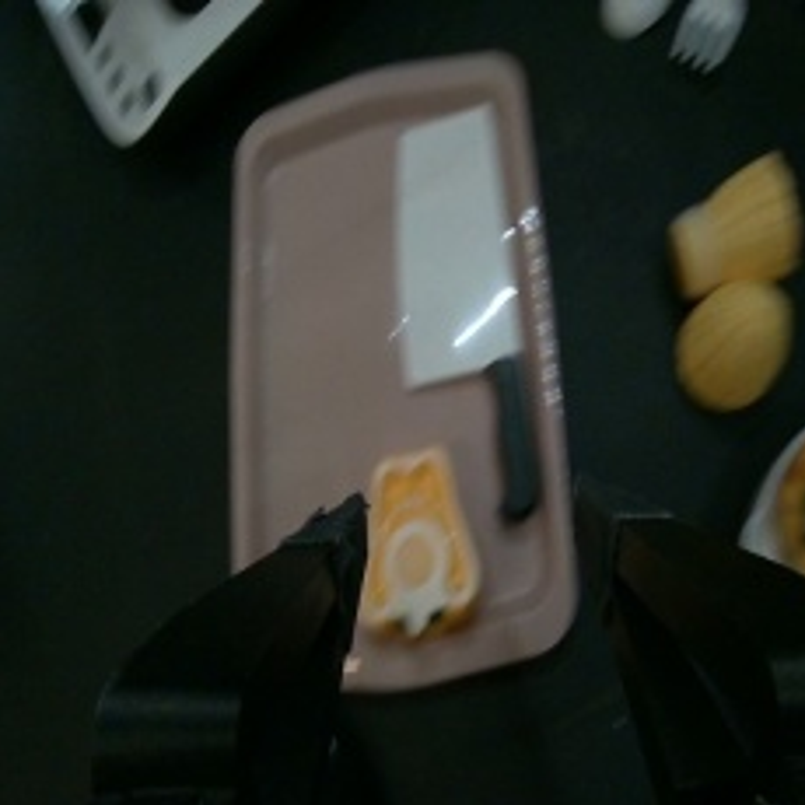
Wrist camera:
How wide does the pink tray located at <309, 316> measure?
About 16.1 centimeters

The pink tray located at <309, 316> — depth?
About 28.3 centimeters

Distance from the cleaver located at <460, 267> to the pink tray located at <309, 316>?
About 8.0 centimeters

